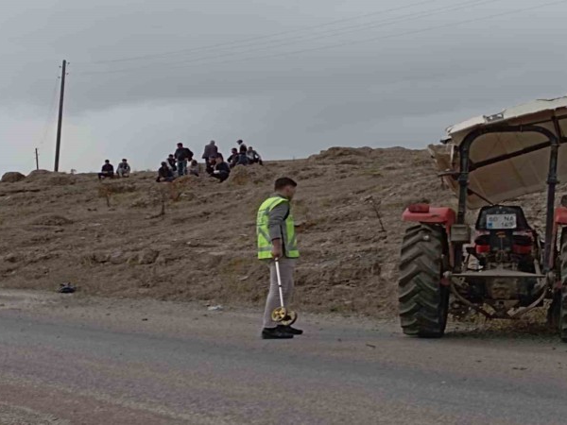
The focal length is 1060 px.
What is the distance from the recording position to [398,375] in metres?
9.22

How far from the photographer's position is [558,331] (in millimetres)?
11656

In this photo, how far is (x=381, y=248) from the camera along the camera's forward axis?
17.2 metres

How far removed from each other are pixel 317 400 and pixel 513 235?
4321 millimetres

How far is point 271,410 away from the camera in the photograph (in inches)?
312

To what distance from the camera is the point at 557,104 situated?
434 inches

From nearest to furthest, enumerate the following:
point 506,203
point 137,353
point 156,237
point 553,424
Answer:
point 553,424 < point 137,353 < point 506,203 < point 156,237

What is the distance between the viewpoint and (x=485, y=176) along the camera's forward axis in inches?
517

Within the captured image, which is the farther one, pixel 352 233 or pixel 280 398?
pixel 352 233

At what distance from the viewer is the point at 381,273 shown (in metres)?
16.2

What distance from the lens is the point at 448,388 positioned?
28.1 ft

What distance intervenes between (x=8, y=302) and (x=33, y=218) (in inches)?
453

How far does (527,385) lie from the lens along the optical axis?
860cm

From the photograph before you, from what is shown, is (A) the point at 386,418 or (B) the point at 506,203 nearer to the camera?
(A) the point at 386,418

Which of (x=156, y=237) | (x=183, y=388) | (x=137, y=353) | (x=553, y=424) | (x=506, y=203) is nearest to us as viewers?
(x=553, y=424)

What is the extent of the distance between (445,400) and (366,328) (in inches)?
194

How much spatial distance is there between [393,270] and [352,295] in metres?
0.82

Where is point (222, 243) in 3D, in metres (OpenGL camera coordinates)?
(-1.16, -0.59, -20.25)

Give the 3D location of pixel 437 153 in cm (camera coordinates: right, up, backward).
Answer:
(179, 69, -1237)

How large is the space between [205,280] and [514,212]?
7364mm

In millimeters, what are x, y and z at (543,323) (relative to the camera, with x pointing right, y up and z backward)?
(3067, -1308, -12539)

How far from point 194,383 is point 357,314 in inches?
233
